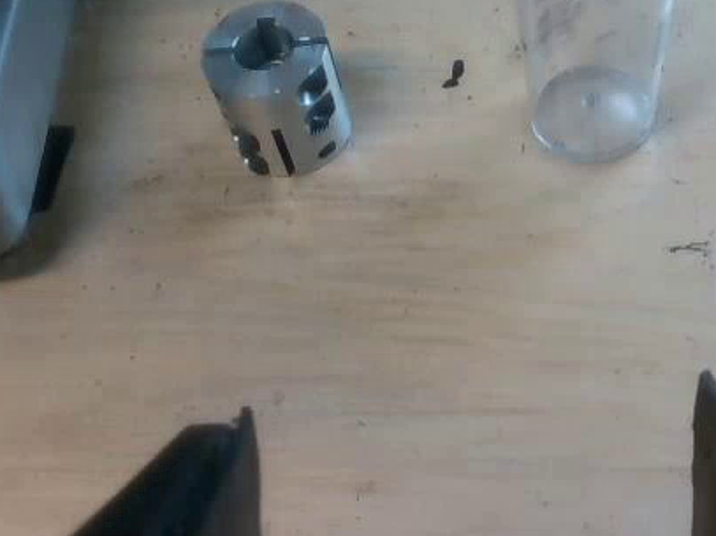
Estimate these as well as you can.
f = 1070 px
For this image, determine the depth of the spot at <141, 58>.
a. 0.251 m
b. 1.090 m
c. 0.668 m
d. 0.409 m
d
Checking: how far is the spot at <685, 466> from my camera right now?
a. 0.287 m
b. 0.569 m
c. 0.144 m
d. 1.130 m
a
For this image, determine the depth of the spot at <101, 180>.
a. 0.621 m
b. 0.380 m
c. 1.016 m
b
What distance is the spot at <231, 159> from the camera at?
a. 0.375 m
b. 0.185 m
a
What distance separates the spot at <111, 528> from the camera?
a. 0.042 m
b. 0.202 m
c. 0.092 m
c
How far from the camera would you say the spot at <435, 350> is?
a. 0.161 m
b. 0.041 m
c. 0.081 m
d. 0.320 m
d
